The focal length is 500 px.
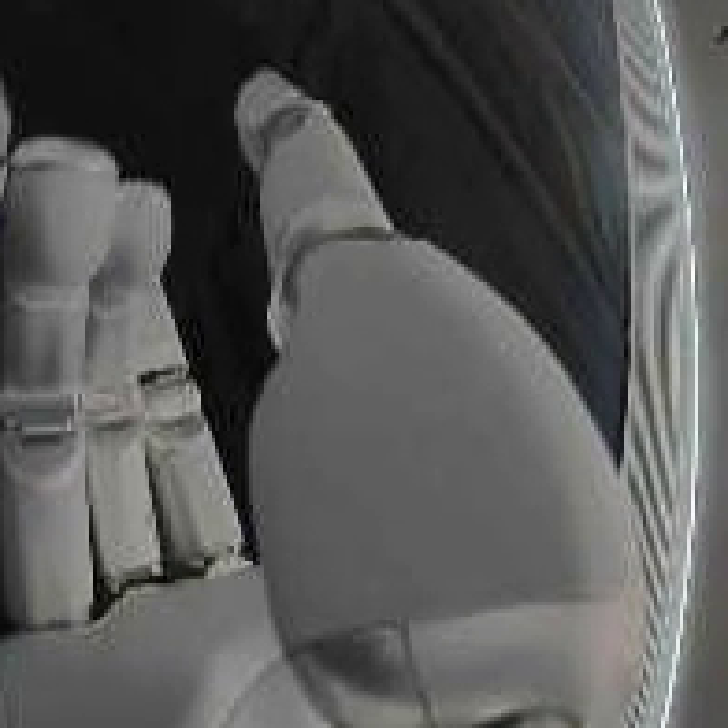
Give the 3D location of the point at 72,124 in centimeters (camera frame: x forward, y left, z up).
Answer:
(49.5, 34.3, 22.8)

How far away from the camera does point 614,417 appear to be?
4.580 ft

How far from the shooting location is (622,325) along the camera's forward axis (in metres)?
1.494

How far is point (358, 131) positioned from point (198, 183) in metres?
0.317

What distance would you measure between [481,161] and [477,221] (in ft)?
0.396

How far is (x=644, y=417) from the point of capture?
4.641 ft

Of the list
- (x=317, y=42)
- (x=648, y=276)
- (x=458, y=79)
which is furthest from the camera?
(x=648, y=276)

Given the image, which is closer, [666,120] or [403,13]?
[403,13]

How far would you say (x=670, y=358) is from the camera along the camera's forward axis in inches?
59.83

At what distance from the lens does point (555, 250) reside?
1.232 metres

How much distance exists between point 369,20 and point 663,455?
132.6 cm

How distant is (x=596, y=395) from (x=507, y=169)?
0.558 metres

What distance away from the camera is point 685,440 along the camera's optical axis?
149.2 centimetres

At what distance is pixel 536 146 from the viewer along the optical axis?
123.0 cm

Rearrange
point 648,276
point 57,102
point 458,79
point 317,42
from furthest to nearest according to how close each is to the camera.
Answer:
point 648,276 → point 458,79 → point 317,42 → point 57,102

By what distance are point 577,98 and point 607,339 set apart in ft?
2.017

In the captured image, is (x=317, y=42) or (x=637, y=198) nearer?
(x=317, y=42)

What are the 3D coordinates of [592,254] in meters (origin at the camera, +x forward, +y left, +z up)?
(1.387, -0.671, 0.235)

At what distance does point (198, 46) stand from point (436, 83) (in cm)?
53.2

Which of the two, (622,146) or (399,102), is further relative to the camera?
(622,146)

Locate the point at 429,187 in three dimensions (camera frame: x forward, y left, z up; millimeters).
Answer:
(918, -127, 261)

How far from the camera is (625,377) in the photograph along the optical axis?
147.2 centimetres

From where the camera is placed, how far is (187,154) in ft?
1.969
